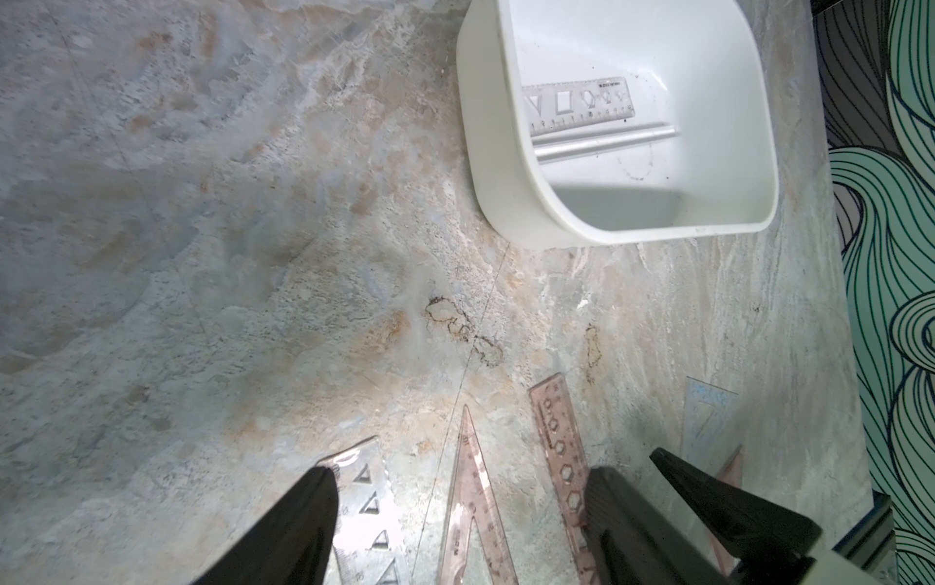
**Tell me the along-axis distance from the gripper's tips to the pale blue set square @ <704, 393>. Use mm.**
Something like 161 mm.

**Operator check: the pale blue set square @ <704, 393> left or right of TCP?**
Right, no doubt.

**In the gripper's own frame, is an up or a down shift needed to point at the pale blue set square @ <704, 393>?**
Move the gripper down.

